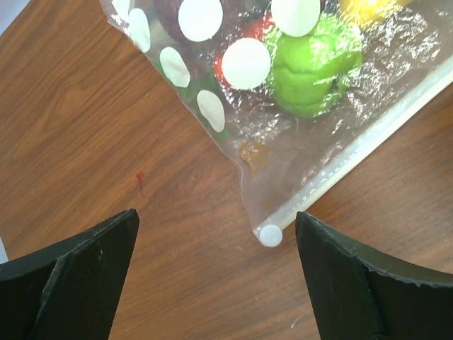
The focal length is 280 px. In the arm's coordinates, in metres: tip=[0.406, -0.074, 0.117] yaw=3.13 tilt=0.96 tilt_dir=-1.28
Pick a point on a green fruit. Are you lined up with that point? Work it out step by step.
Green fruit: pixel (315, 64)
Where the gripper would land if it went straight down: (248, 210)
Error right in the picture ≈ 0.050 m
Error up in the picture ≈ 0.089 m
Picture right, in the arm's axes = (cos(yaw), sin(yaw)) = (cos(3.13), sin(3.13)) = (-1.000, 0.012)
Picture up, in the arm's axes = (-sin(yaw), cos(yaw)) = (-0.012, -1.000)
Move = error right × picture right + error up × picture up = 0.050 × (-1.000, 0.012) + 0.089 × (-0.012, -1.000) = (-0.051, -0.088) m
Goal = tip + move = (0.406, -0.074) + (-0.051, -0.088) = (0.355, -0.162) m
Distance to move = √((-0.051)² + (-0.088)²) = 0.102 m
Lined up (within 0.02 m)? 0.102 ≥ 0.02, so no
